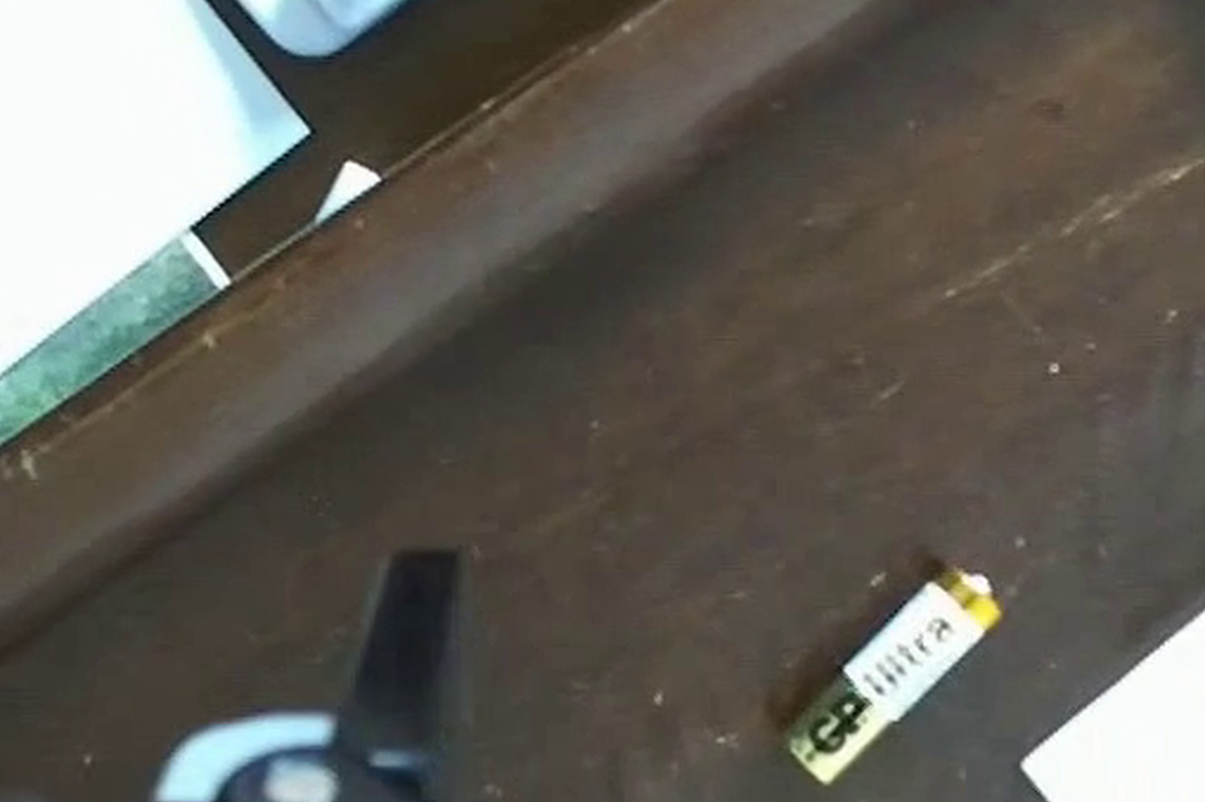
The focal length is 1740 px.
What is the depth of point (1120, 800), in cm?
36.8
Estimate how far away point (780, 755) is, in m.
0.354
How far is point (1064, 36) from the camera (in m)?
0.336
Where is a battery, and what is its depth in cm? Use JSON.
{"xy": [938, 623], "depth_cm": 34.6}
